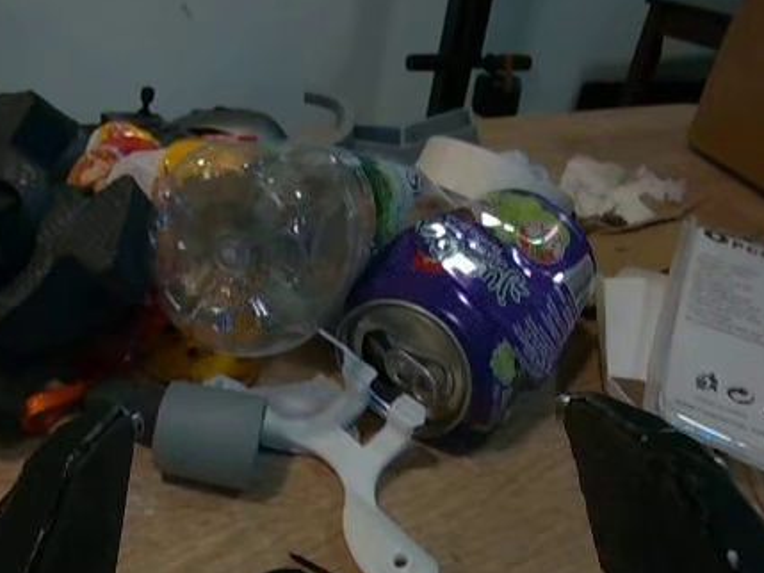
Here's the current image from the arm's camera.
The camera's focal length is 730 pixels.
- the purple can at (x=463, y=310) grasp width: 67 mm
- the purple can at (x=463, y=310) z-depth: 231 mm
